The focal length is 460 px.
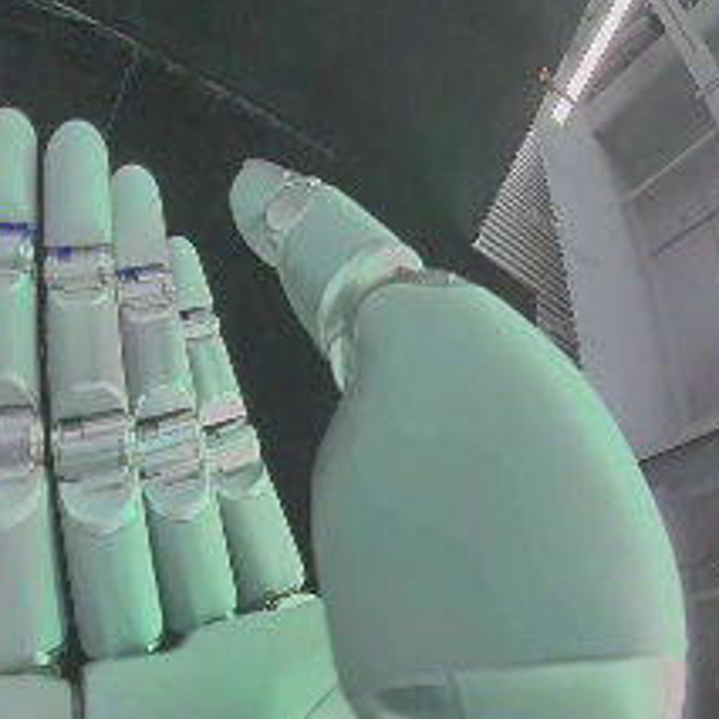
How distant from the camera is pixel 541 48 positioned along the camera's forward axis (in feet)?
3.221

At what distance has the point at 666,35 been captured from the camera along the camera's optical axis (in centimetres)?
239.4

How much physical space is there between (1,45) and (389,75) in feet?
2.668

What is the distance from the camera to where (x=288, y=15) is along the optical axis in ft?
2.645

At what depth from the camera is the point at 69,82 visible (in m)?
0.683

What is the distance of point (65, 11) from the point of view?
2.265ft

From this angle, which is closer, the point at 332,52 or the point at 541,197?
the point at 332,52

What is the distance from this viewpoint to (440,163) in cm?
108.2

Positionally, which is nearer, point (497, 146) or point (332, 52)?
point (332, 52)

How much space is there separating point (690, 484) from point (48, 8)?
248.5 cm

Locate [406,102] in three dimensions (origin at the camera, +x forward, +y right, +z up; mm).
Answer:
(972, 114, 467)

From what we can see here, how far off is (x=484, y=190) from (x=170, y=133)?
31.21 inches

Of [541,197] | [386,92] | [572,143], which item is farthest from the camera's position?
[572,143]

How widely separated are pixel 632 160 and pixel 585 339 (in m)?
1.682

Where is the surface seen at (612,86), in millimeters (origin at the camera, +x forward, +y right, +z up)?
(2767, 1845, 1534)

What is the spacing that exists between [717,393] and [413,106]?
225.6 centimetres

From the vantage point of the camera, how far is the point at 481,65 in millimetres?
967

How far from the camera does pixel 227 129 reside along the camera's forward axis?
0.859 meters

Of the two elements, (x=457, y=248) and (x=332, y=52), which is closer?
(x=332, y=52)

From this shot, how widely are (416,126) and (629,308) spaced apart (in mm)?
1737

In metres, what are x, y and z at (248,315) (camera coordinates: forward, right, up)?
(0.788, -0.197, 0.062)

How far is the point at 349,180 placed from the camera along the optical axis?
3.275ft

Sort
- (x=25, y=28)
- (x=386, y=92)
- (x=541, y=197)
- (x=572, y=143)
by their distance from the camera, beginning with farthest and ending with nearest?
1. (x=572, y=143)
2. (x=541, y=197)
3. (x=386, y=92)
4. (x=25, y=28)
